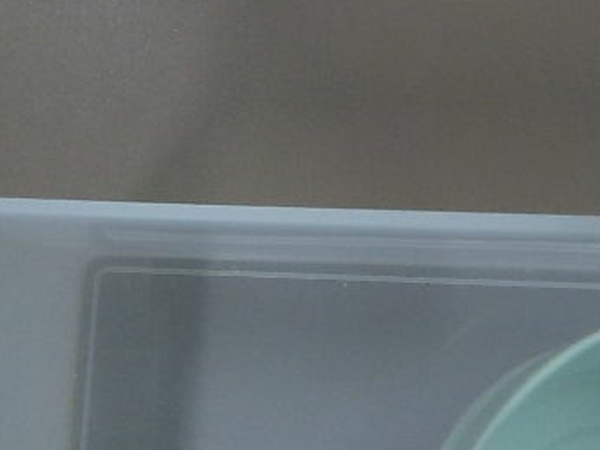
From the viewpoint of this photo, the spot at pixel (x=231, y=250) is 32 centimetres away.
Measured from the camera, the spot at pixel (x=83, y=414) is 32 centimetres away.
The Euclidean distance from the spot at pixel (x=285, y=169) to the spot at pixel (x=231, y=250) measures 4 centimetres.
